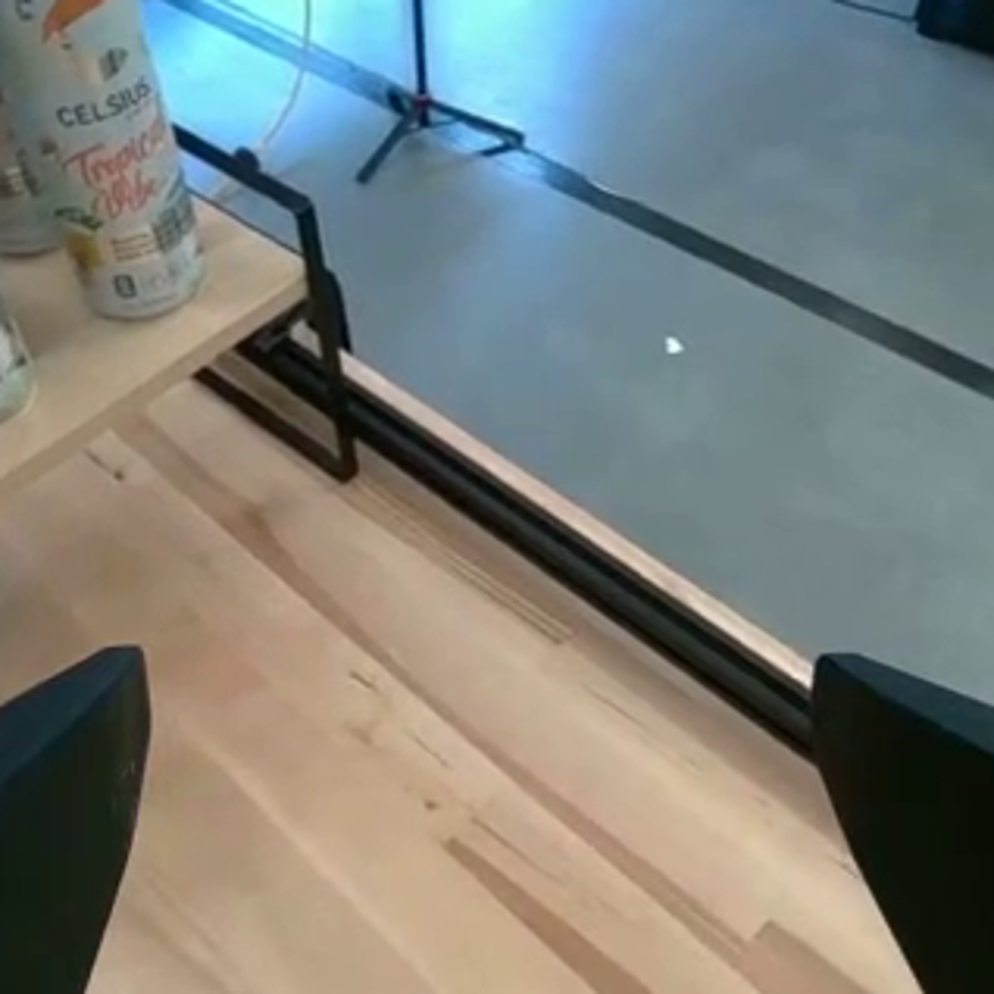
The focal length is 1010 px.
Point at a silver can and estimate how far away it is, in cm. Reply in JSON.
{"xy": [54, 1], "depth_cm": 33.4}
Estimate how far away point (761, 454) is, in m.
1.71
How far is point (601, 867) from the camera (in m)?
0.42
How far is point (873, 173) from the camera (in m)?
2.19
